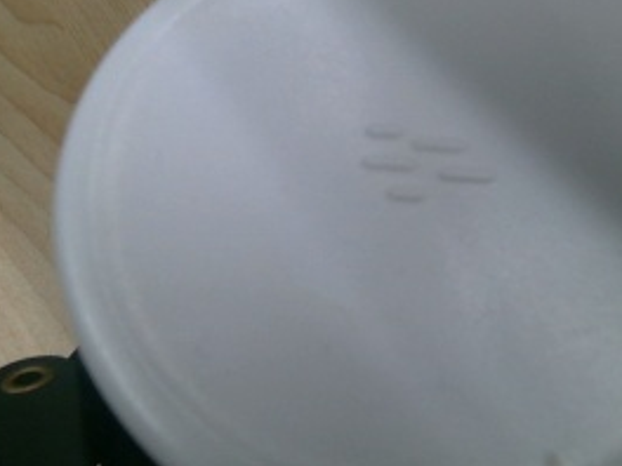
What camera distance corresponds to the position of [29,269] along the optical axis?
18.9cm

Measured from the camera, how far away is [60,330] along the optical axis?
0.181 metres

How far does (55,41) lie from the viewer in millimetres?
237

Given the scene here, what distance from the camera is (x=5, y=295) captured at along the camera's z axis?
0.185 meters

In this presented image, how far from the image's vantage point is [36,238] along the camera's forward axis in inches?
7.63

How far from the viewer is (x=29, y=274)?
18.8 centimetres

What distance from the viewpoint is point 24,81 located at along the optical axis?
0.738 ft

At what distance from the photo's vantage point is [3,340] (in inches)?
7.06

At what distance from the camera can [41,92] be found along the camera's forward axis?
0.223 metres
